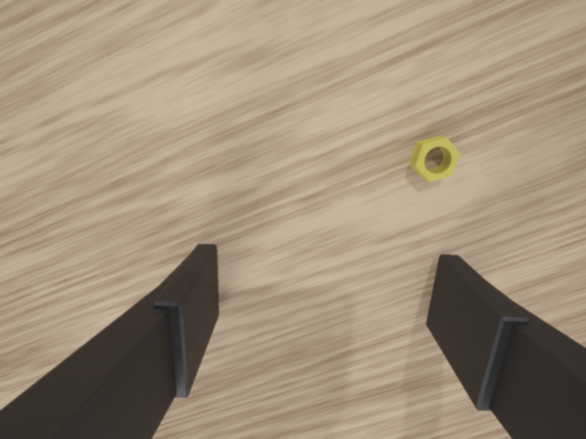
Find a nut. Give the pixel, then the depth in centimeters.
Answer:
[445, 163], 8.4 centimeters

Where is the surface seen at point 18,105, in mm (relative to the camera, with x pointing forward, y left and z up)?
(83, 68, 28)

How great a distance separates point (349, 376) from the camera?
0.108m

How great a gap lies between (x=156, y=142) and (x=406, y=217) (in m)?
0.069

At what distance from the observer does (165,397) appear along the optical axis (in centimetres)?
6.5

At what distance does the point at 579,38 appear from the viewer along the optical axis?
0.254 ft

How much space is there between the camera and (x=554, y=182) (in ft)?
0.288

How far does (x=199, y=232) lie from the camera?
0.305 ft

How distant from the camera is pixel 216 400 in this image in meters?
0.111

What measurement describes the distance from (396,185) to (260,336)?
60 millimetres

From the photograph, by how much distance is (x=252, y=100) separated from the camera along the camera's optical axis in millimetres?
82

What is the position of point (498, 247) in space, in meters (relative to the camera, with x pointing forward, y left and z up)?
(0.094, -0.057, -0.008)

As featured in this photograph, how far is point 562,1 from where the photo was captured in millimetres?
75

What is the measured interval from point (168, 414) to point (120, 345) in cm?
7.7
